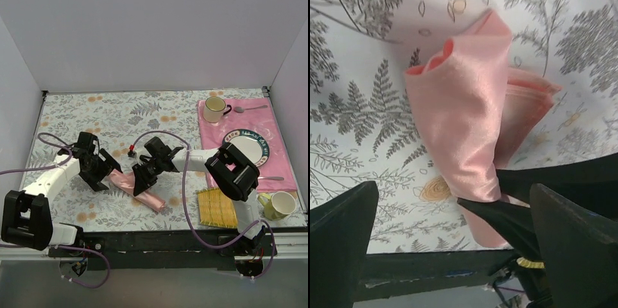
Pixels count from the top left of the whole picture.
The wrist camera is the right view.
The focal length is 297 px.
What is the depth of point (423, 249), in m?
0.352
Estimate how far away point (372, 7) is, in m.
0.131
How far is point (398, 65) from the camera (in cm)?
15.8
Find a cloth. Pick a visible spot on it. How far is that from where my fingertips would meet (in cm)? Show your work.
Where the fingertips would meet: pixel (452, 189), depth ≈ 14.9 cm
Cloth: pixel (465, 119), depth ≈ 15.6 cm
Forward = object depth - fingertip depth = 15.6 - 14.9 = 0.7 cm
Right of the fingertips ≈ 0.7 cm
Down from the fingertips ≈ -3.5 cm
Distance = sqrt(forward^2 + right^2 + down^2) = sqrt(0.7^2 + 0.7^2 + (-3.5)^2) = 3.6 cm
